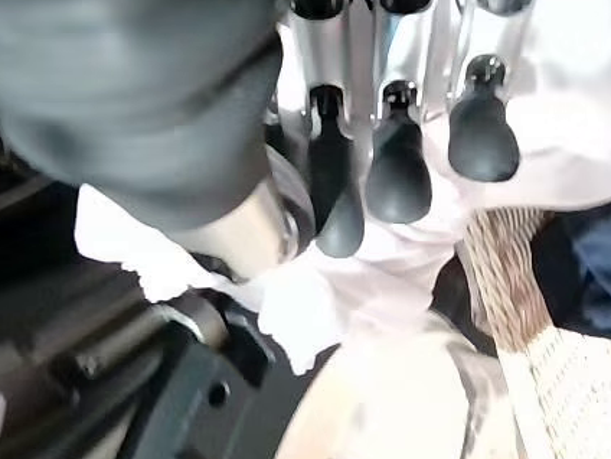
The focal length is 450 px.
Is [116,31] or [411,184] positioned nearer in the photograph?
[116,31]

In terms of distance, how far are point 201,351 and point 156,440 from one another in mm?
48

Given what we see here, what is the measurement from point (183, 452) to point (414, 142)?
208 mm

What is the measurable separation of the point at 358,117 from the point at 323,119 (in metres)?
0.012

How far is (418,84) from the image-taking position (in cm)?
11.6

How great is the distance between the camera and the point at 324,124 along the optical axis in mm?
119

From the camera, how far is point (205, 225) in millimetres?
78

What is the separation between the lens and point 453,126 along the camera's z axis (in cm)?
11.2

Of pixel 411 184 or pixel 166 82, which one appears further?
pixel 411 184

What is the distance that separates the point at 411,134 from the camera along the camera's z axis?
0.388 feet

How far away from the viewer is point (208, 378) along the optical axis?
0.258m

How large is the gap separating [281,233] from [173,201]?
0.085ft

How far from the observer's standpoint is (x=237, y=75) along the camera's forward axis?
0.061 meters

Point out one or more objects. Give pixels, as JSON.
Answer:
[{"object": "wicker basket", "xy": [532, 383]}]

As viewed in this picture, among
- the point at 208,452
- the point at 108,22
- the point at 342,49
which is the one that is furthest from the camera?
the point at 208,452

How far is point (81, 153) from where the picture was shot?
6.2cm

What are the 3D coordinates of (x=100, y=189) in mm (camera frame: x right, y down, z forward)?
(-30, -6, 70)

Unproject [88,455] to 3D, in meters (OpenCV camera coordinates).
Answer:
(-0.108, 0.113, 0.241)
